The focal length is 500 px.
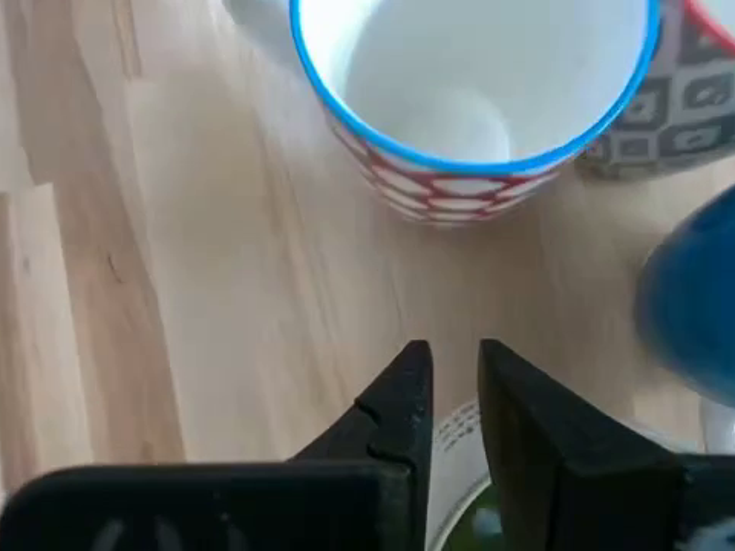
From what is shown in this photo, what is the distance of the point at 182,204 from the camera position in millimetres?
268

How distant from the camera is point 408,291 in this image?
21.1 cm

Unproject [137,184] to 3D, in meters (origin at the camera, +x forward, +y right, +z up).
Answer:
(0.271, -0.120, 0.048)

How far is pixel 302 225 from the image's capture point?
26.3 centimetres

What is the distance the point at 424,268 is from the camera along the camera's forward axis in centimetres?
21.1

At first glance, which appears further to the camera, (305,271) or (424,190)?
(305,271)

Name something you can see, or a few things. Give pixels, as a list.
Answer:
- blue-rimmed red-patterned mug (472, 98)

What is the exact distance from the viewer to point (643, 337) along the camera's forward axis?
0.198 meters

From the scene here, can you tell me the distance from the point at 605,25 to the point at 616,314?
0.417ft

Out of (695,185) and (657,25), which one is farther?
(695,185)

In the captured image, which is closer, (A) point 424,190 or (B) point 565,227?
(A) point 424,190

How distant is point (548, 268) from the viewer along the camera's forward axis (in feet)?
0.679

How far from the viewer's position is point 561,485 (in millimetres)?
60

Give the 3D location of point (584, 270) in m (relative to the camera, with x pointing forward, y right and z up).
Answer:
(0.206, 0.093, 0.002)

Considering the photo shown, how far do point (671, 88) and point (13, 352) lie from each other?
0.307 meters

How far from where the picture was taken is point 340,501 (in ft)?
0.118

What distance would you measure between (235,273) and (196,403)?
0.067 meters

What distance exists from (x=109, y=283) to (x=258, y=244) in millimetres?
78
